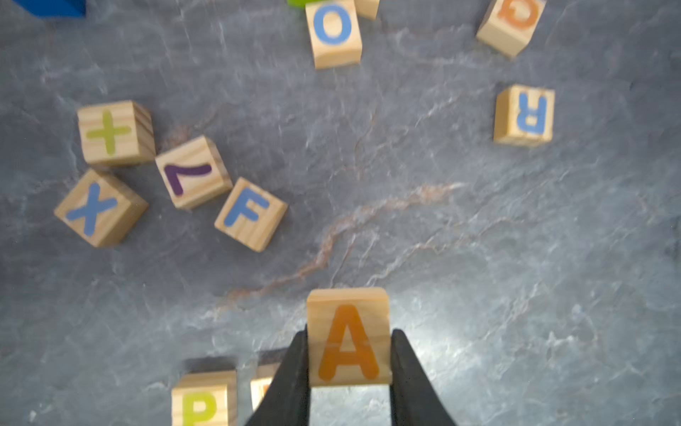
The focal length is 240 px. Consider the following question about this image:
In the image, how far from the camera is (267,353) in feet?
0.486

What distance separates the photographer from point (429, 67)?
0.531ft

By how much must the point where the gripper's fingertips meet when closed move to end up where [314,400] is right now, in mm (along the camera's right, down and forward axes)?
(-18, 60, 53)

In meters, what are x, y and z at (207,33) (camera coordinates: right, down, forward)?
(-0.087, -0.106, 0.153)

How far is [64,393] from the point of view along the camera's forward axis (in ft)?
0.461

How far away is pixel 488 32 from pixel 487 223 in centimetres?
11.8

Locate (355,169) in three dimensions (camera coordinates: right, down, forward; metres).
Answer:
(0.008, -0.025, 0.156)

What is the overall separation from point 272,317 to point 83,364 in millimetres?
113

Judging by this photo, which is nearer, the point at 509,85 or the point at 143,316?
the point at 143,316

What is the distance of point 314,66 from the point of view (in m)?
0.157

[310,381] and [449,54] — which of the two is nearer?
[310,381]

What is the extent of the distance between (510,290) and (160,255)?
0.743 ft

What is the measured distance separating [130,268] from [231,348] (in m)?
0.077

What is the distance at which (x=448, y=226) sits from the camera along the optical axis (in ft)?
0.521

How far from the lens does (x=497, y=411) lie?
156 mm

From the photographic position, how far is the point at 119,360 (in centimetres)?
14.3

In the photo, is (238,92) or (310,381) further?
(238,92)

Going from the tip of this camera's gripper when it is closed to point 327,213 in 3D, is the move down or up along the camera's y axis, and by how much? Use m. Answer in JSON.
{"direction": "up", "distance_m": 0.048}

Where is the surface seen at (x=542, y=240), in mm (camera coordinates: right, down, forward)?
(136, 19, 163)

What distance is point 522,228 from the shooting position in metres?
0.162

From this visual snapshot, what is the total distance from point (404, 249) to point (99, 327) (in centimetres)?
19.2

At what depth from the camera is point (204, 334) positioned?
14.7 cm

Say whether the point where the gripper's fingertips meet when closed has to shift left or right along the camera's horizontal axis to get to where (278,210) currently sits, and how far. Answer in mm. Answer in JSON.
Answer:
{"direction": "left", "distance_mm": 37}

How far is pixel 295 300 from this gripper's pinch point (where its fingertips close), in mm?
63

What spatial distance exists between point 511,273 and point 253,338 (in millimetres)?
173
